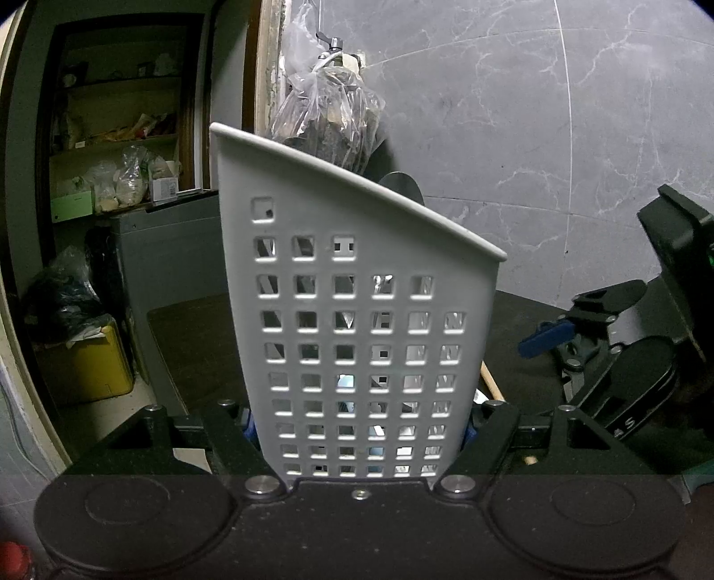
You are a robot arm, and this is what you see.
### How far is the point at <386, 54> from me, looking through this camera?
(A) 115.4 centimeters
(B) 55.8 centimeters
B

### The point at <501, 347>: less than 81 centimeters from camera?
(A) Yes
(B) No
A

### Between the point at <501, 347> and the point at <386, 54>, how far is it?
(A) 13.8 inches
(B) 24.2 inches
B

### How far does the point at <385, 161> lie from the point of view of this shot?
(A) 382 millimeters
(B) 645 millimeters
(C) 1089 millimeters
B

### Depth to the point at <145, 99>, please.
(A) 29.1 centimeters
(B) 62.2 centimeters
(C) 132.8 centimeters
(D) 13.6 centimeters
C

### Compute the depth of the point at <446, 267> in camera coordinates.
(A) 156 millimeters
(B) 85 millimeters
B

